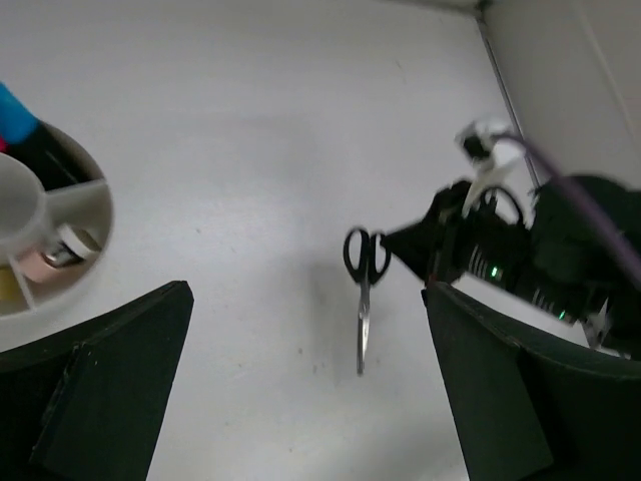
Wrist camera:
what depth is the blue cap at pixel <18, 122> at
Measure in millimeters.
260 mm

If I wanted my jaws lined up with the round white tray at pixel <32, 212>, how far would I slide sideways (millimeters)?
183 mm to the left

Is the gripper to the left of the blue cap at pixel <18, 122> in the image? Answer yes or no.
no

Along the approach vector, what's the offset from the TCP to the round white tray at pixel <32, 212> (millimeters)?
95 mm

